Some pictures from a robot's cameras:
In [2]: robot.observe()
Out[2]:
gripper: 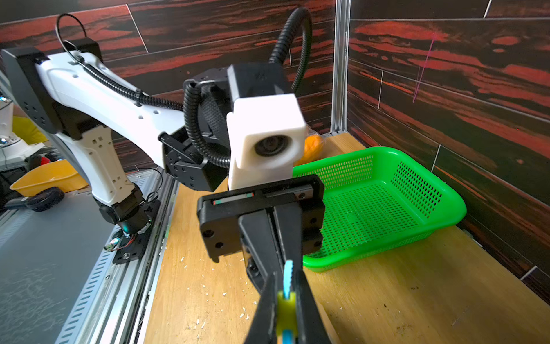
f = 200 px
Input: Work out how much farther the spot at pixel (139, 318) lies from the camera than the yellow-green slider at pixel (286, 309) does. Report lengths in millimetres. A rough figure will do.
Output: 332
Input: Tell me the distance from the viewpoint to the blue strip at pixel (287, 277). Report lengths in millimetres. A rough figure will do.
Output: 90
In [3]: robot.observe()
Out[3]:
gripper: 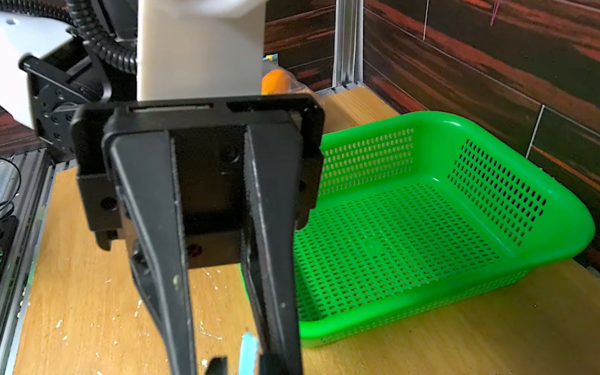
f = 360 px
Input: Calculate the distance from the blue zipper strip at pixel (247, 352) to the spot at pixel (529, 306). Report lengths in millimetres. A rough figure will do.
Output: 469
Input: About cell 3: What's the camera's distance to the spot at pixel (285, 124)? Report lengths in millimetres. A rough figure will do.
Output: 138
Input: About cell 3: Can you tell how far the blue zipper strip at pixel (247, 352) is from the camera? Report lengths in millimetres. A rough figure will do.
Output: 94
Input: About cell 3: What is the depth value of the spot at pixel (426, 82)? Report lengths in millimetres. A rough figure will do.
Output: 678
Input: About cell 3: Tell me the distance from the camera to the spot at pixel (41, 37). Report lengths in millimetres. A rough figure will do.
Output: 205
